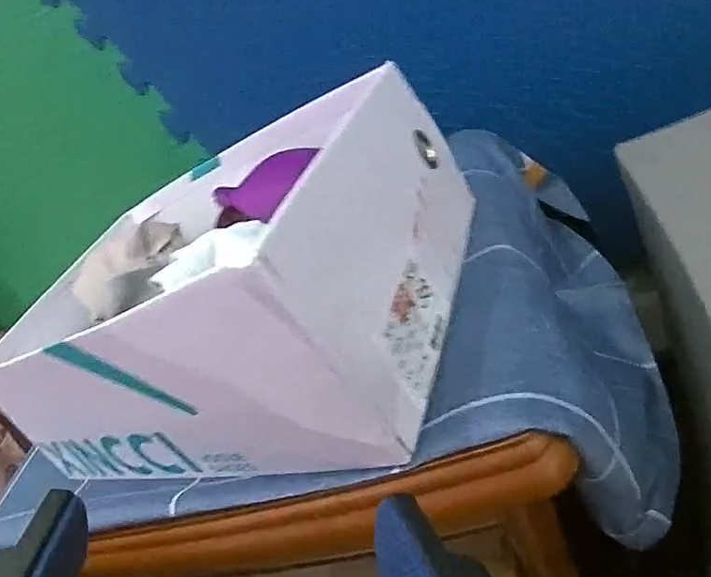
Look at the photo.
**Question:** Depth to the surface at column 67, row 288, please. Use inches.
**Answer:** Somewhere near 16.8 inches.

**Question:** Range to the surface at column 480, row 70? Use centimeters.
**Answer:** About 52.4 centimeters.

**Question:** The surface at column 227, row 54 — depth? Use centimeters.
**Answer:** 55.3 centimeters.

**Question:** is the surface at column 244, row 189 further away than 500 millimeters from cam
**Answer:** no

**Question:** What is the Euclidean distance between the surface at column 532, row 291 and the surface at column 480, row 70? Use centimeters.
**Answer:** Around 30.9 centimeters, point to point.

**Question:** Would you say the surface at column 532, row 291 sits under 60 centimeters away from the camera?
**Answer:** yes

